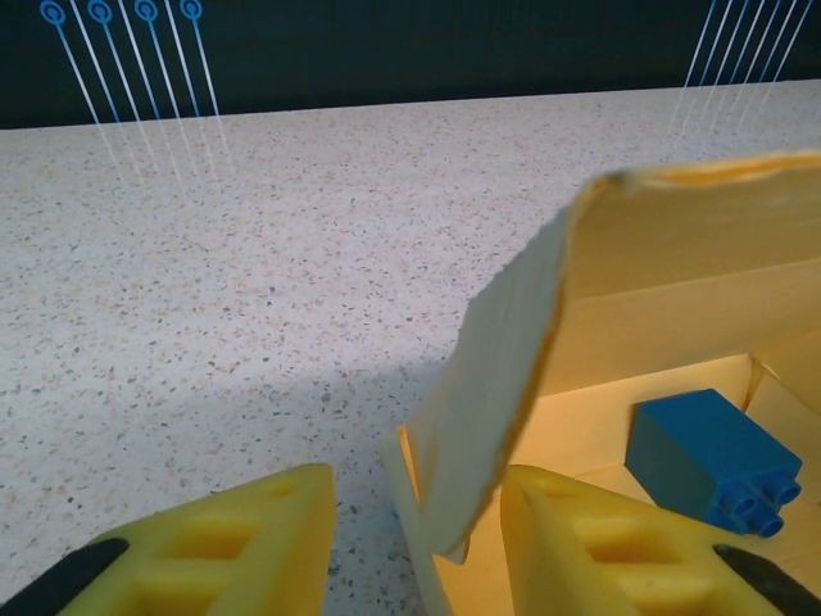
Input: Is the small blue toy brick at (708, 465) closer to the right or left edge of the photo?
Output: right
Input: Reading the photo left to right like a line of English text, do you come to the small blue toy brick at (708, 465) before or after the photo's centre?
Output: after
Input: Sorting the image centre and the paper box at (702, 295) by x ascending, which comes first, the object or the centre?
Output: the centre
